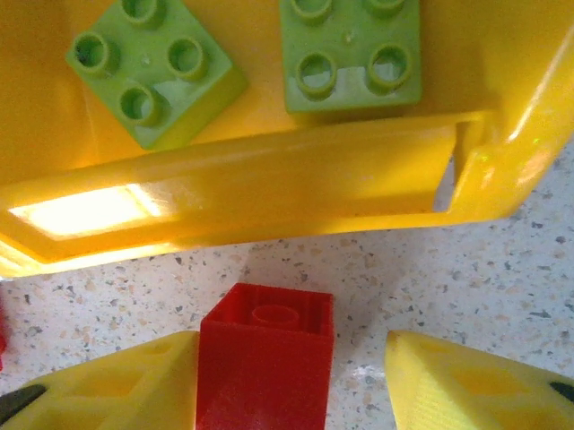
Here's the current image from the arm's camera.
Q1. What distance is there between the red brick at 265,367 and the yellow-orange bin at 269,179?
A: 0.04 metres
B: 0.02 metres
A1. A

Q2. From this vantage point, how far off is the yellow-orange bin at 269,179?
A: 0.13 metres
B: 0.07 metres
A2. B

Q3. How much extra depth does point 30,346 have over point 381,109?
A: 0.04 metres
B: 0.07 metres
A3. A

